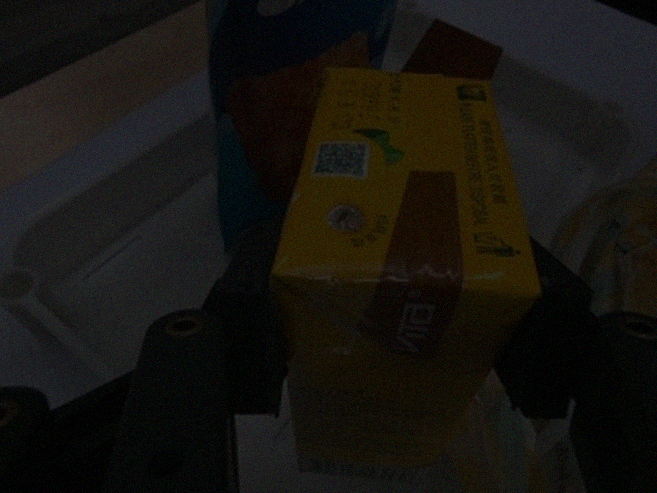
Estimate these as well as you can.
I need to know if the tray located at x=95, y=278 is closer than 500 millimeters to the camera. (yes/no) Yes
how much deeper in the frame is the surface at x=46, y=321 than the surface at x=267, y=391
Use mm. Around 86 millimeters
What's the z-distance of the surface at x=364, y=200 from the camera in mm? Around 80 millimeters
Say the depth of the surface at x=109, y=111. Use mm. Around 310 millimeters
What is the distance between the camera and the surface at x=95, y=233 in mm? Around 219 millimeters
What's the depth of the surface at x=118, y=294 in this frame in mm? Around 214 millimeters
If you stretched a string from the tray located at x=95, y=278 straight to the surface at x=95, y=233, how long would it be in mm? Around 22 millimeters
